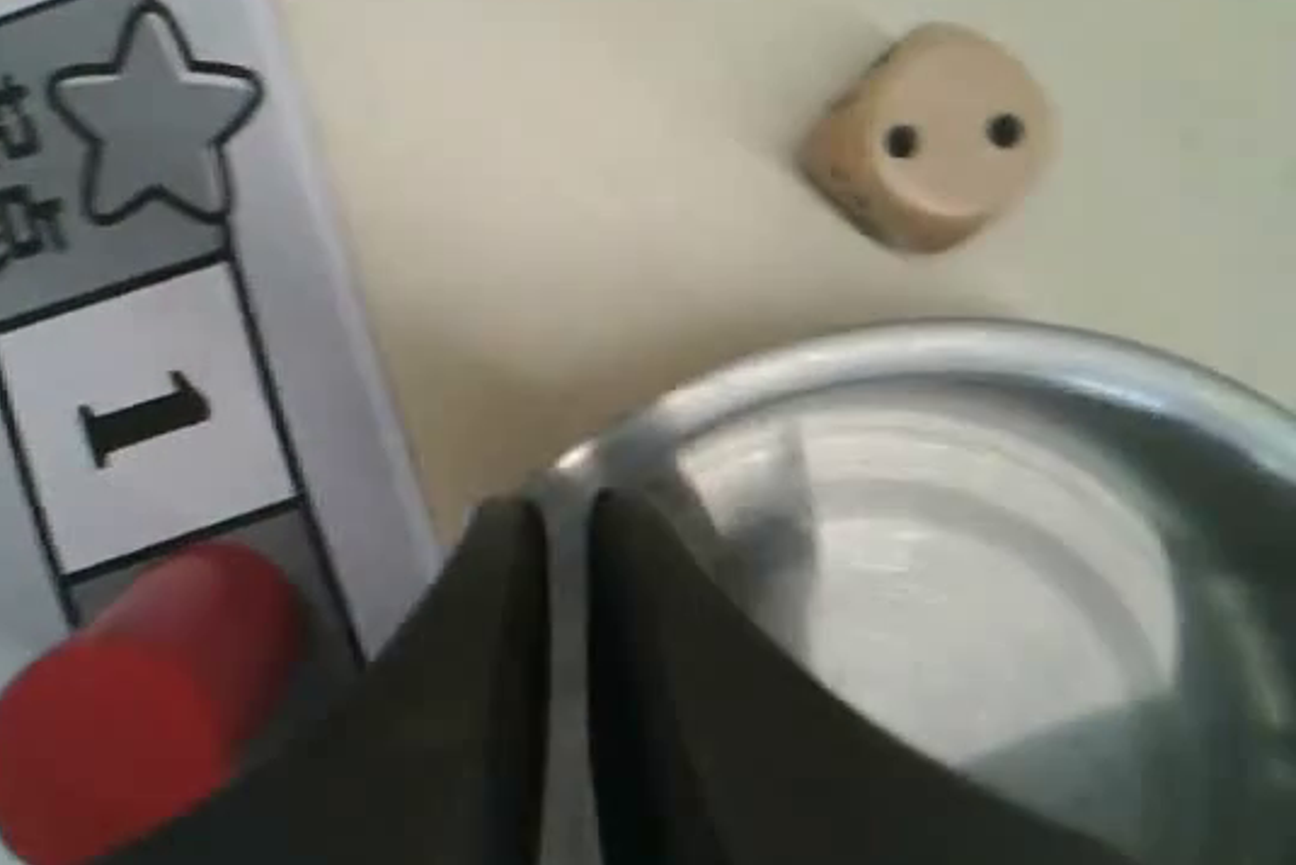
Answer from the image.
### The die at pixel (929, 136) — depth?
Estimated at 0.187 meters.

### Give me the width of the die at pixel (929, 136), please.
Looks like 0.037 meters.

